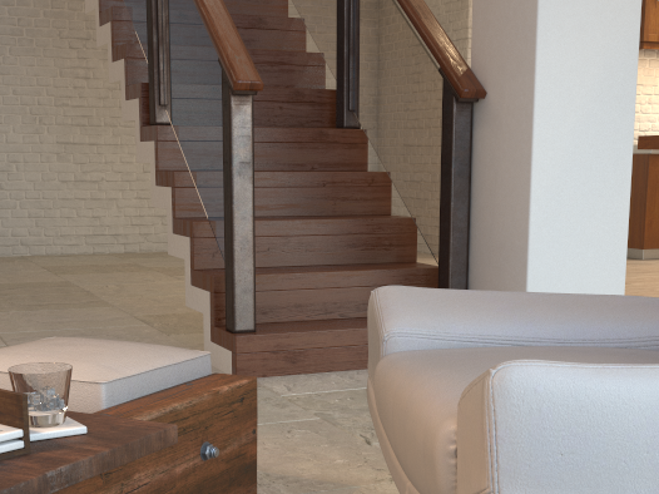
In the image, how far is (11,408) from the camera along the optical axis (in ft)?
4.85

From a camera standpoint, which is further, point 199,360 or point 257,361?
point 257,361

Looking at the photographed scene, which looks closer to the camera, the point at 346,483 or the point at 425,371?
the point at 425,371

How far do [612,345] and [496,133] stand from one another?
82.9 inches

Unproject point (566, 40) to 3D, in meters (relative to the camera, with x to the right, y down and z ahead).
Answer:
(0.84, -0.72, 3.97)

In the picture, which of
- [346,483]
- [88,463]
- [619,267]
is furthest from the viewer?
[619,267]

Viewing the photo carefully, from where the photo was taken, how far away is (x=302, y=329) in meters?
4.09

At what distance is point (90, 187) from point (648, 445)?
26.9ft

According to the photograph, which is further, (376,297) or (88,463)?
(376,297)

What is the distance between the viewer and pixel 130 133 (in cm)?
927

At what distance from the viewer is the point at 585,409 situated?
134 centimetres

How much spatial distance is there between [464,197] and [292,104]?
128 centimetres

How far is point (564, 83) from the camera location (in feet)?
13.1

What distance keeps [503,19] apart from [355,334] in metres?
1.27

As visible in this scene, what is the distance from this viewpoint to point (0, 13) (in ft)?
28.9

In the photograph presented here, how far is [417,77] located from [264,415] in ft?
5.98

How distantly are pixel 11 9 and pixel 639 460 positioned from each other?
8276 millimetres

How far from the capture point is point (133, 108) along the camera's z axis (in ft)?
16.8

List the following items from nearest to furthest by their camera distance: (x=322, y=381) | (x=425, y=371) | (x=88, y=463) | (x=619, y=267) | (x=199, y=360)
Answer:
(x=88, y=463) → (x=425, y=371) → (x=199, y=360) → (x=322, y=381) → (x=619, y=267)

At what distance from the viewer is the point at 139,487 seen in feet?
5.94

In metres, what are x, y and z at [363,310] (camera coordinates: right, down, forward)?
(0.14, 0.26, 4.39)

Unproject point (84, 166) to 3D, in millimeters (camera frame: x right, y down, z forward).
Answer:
(-2001, -644, 9136)

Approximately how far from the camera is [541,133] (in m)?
3.96
